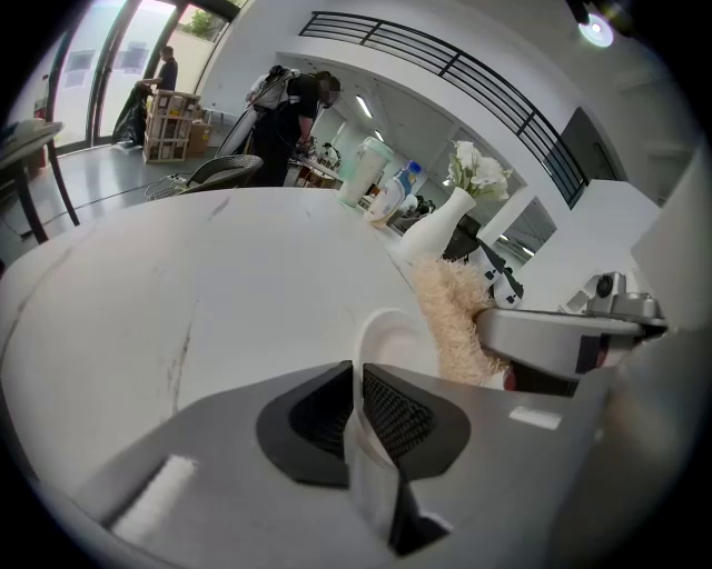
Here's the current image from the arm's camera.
Say the depth of the scrubber at (x=451, y=317).
a. 8.6 cm
b. 2.0 cm
c. 1.0 cm
d. 4.1 cm
a. 8.6 cm
Distance of the scrubber at (x=451, y=317) relative to the plate at (x=392, y=335)?
a. 5.8 cm
b. 8.9 cm
c. 3.8 cm
b. 8.9 cm
What depth does the camera see the plate at (x=392, y=335) at?
a. 16.6 cm
b. 8.0 cm
a. 16.6 cm
